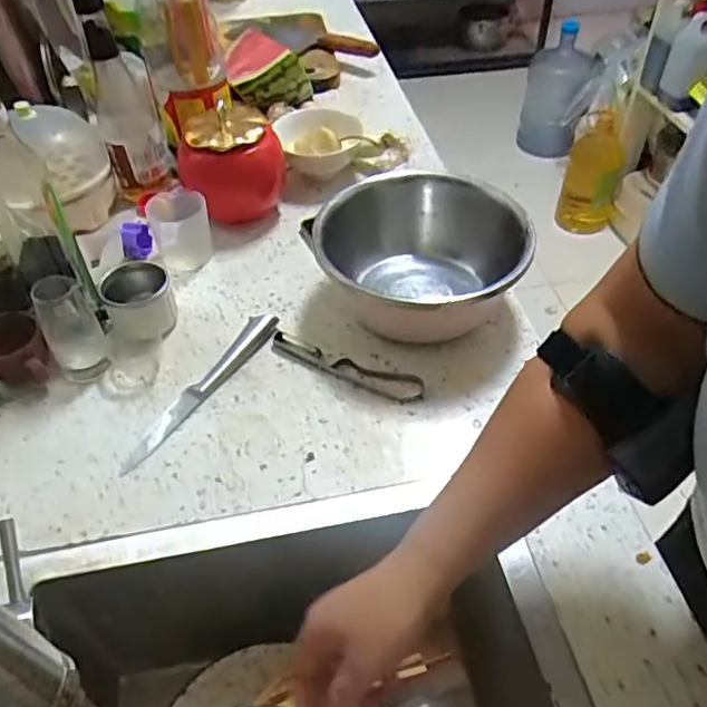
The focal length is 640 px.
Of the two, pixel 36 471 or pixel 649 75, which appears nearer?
pixel 36 471

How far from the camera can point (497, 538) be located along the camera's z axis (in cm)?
38.4

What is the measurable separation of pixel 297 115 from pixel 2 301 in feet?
1.461

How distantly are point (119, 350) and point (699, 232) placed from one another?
512 mm

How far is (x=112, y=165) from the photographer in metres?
0.821

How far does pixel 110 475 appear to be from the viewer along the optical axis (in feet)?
1.816

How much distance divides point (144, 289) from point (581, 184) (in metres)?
1.776

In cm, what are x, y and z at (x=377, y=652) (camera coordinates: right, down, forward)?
(1.4, 17.5, 36.9)

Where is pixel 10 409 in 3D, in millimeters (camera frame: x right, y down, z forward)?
(-329, 54, 610)

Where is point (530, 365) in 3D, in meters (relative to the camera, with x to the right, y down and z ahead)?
(0.111, 0.007, 0.402)

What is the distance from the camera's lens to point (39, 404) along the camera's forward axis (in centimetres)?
61.7

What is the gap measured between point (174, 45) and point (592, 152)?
5.131 feet

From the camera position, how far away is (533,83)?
2470 mm

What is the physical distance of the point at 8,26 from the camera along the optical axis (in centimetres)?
80.1

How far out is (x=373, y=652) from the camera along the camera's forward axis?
14.56 inches

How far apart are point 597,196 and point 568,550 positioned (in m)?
1.859

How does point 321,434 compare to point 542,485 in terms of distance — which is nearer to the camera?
point 542,485

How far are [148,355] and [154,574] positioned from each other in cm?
22.8

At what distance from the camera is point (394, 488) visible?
0.532m

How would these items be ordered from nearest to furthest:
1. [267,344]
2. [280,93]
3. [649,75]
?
[267,344] → [280,93] → [649,75]

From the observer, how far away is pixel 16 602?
0.415 m

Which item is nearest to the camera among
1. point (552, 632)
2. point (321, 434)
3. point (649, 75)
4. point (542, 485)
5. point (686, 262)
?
point (686, 262)

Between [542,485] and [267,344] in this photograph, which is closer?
[542,485]
